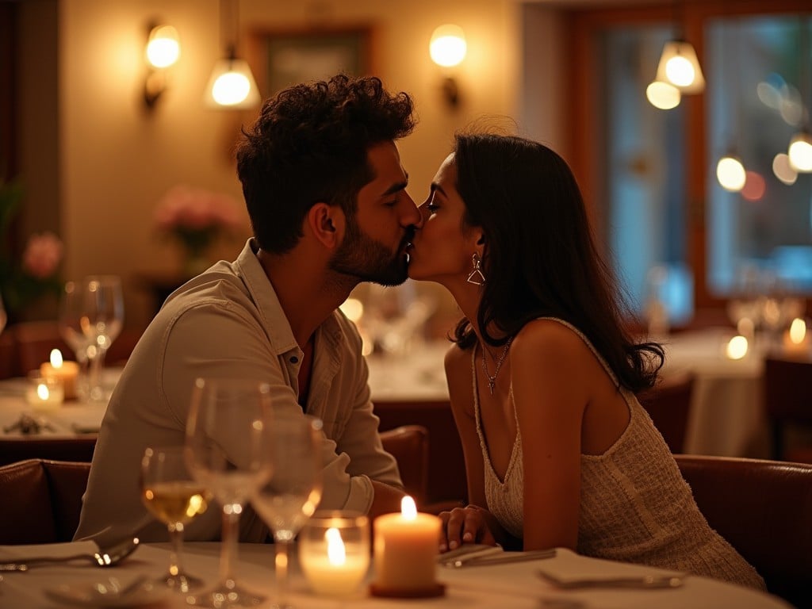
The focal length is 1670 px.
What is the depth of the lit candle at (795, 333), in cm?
529.5
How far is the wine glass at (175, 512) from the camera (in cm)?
188.3
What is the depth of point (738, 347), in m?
5.32
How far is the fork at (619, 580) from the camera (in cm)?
188.9
